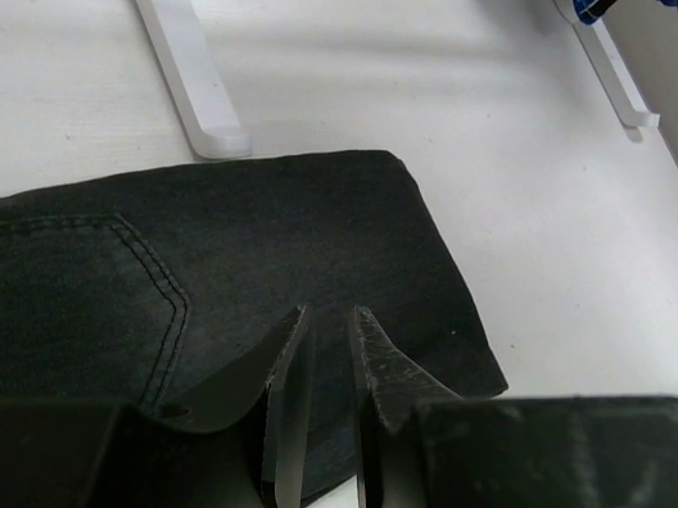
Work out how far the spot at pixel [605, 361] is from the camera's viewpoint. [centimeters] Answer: Somewhere near 42.0 cm.
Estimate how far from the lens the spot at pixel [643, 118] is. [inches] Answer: The spot at pixel [643, 118] sits about 22.1 in away.
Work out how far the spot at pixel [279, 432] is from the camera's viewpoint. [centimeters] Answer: It's roughly 8.8 cm from the lens.
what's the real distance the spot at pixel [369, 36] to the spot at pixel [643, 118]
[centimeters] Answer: Roughly 34.4 cm in a straight line.
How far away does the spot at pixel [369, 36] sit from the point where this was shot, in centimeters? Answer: The camera is 44.3 cm from the spot at pixel [369, 36].
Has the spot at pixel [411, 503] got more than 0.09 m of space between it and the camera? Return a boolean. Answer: False
